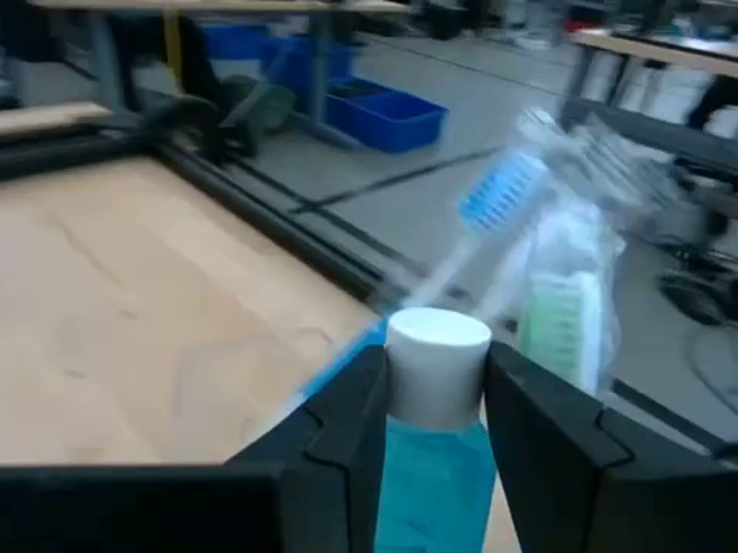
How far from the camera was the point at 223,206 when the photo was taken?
0.439 meters

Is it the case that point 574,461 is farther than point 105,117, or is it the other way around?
point 105,117

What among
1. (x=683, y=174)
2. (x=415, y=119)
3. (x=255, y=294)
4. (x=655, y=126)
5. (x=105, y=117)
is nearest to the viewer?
(x=255, y=294)

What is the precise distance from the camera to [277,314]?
329 millimetres

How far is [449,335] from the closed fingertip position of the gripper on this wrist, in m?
0.011

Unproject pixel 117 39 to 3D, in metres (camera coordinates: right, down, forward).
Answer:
(-1.049, -0.992, 2.095)

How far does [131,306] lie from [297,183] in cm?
216.8

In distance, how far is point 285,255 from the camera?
0.386m

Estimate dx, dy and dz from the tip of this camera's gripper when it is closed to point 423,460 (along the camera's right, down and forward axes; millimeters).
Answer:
(-2, 23, 4)

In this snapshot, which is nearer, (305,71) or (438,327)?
(438,327)

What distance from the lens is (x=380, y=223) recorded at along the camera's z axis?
2206 millimetres

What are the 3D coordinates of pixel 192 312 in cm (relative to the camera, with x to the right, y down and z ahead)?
(-11.3, 2.3, 32.2)

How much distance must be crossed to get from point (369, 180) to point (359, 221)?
1.473ft

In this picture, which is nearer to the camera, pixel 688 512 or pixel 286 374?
pixel 688 512

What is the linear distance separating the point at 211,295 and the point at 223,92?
2.521m

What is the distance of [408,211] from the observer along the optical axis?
232.0 centimetres

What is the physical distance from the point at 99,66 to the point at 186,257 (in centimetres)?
215.4

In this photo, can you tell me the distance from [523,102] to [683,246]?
7.551 feet

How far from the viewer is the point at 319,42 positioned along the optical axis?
267.5 centimetres

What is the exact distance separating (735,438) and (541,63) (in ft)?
14.772

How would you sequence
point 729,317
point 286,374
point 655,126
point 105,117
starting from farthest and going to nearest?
point 655,126, point 729,317, point 105,117, point 286,374

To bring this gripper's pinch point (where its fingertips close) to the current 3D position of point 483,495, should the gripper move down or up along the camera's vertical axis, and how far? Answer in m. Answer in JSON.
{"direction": "down", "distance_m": 0.033}

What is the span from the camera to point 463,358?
0.097 metres

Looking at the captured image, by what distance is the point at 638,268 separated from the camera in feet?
6.949

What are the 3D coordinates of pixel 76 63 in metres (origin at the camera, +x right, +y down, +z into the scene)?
(-1.913, -1.392, 3.286)

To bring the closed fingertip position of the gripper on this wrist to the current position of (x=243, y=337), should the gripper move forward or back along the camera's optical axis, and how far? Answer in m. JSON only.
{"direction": "forward", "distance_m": 0.199}

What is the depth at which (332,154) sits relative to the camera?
2.790 meters
